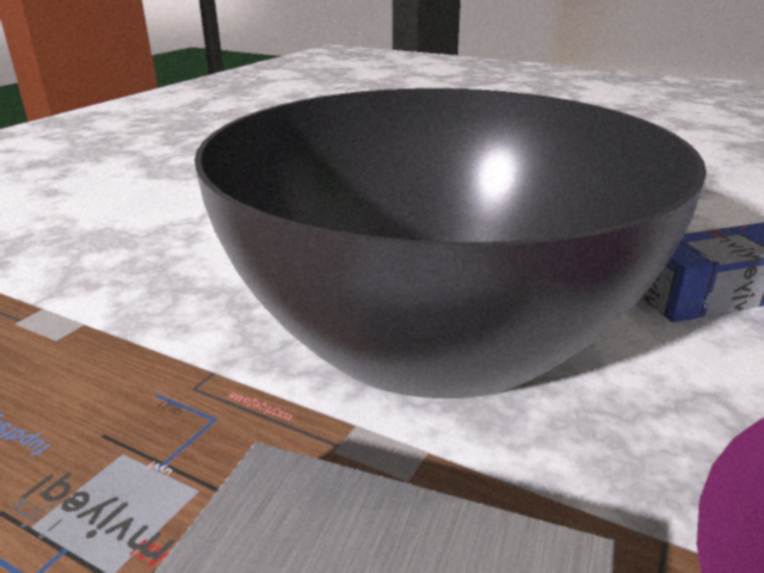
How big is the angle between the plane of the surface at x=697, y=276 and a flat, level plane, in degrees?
90°

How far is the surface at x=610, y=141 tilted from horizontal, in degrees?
80°

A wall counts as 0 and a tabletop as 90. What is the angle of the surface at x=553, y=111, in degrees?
3°

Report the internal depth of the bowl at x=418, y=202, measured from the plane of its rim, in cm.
6.7 cm

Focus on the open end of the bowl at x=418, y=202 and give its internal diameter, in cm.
16.9 cm

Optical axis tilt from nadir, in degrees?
61°

